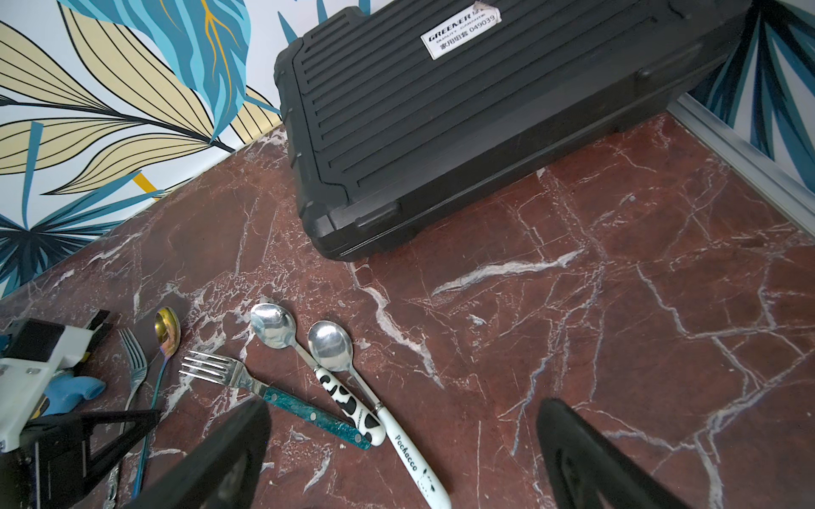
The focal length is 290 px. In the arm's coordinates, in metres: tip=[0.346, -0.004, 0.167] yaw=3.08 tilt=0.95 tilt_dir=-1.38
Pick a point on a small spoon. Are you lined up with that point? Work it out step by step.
Small spoon: pixel (270, 319)
Spot straight below the gripper: (465, 403)
Error right in the image ≈ -0.183 m
Error up in the image ≈ 0.068 m
Image right, in the arm's axes = (cos(yaw), sin(yaw)) = (cos(3.08), sin(3.08)) = (-0.998, 0.062)
Image up, in the arm's axes = (-sin(yaw), cos(yaw)) = (-0.062, -0.998)
Move = error right × image right + error up × image up = -0.183 × (-0.998, 0.062) + 0.068 × (-0.062, -0.998) = (0.178, -0.079) m
Target = tip + move = (0.346, -0.004) + (0.178, -0.079) = (0.524, -0.083) m
Length of the move = √(0.178² + (-0.079)²) = 0.195 m
Lined up (within 0.02 m)? 0.195 ≥ 0.02, so no
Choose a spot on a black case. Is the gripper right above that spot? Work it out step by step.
Black case: pixel (411, 131)
Spot straight below the gripper: (465, 403)
Error right in the image ≈ -0.017 m
Error up in the image ≈ 0.192 m
Image right, in the arm's axes = (cos(yaw), sin(yaw)) = (cos(3.08), sin(3.08)) = (-0.998, 0.062)
Image up, in the arm's axes = (-sin(yaw), cos(yaw)) = (-0.062, -0.998)
Move = error right × image right + error up × image up = -0.017 × (-0.998, 0.062) + 0.192 × (-0.062, -0.998) = (0.005, -0.193) m
Target = tip + move = (0.346, -0.004) + (0.005, -0.193) = (0.351, -0.197) m
Length of the move = √(0.005² + (-0.193)²) = 0.193 m
Lined up (within 0.02 m)? 0.193 ≥ 0.02, so no
